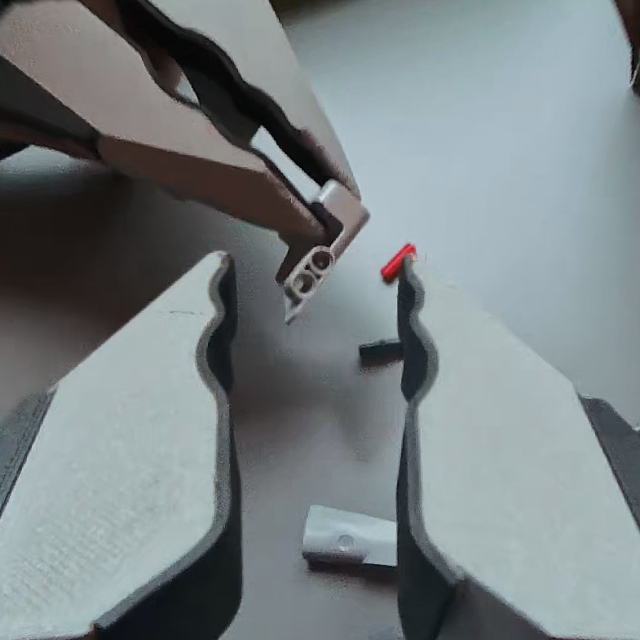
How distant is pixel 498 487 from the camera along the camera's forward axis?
7.9 centimetres

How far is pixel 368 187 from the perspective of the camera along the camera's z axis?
0.254 m

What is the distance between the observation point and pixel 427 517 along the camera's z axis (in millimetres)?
75

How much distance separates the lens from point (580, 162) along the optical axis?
0.773 ft

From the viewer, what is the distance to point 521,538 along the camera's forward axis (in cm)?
7.3

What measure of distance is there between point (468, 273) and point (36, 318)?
167 mm

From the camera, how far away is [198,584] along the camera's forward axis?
0.070 metres

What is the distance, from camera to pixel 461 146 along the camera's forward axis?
0.253 m

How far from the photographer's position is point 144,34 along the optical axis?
0.652ft

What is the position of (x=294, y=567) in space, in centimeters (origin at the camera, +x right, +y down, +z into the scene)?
(-0.7, 7.0, 18.5)

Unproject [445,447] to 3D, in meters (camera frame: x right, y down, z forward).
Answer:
(0.017, 0.017, 0.085)

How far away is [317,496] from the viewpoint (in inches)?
7.66

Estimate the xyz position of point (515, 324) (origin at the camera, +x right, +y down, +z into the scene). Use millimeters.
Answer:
(63, 2, 208)
